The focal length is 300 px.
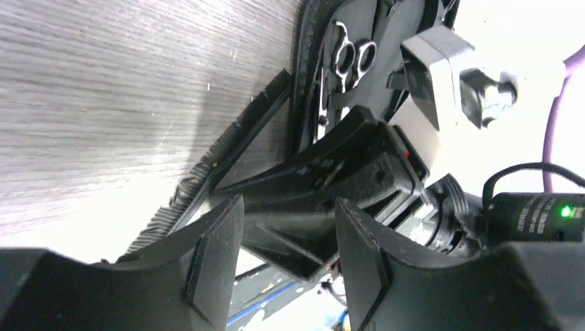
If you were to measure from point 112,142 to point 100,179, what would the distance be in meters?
0.020

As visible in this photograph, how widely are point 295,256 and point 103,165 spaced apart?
0.122m

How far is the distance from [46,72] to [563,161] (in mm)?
760

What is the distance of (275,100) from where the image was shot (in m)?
0.208

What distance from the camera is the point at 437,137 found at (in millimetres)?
161

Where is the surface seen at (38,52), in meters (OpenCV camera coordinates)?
(-0.089, -0.040, 0.105)

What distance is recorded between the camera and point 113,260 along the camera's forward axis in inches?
6.79

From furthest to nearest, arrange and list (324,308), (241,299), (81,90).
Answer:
(324,308), (241,299), (81,90)

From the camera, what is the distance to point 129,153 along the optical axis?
0.148 m

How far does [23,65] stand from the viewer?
10.4 cm

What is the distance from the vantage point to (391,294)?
0.213 ft

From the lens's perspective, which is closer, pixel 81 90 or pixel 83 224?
pixel 81 90

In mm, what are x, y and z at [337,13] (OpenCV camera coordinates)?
(30, -102, 201)

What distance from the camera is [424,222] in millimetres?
185

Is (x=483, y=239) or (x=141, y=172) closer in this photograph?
(x=141, y=172)

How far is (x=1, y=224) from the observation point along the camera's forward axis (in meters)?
0.122

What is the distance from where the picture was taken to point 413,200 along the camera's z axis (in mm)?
150

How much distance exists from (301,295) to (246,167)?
32.4 cm

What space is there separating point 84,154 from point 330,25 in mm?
158

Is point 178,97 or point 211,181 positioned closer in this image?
point 178,97

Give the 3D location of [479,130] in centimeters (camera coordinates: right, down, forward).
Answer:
(9.2, -1.7, 14.6)

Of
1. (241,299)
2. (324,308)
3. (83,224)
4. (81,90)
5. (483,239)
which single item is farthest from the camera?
(324,308)

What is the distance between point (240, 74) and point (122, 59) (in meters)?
0.065
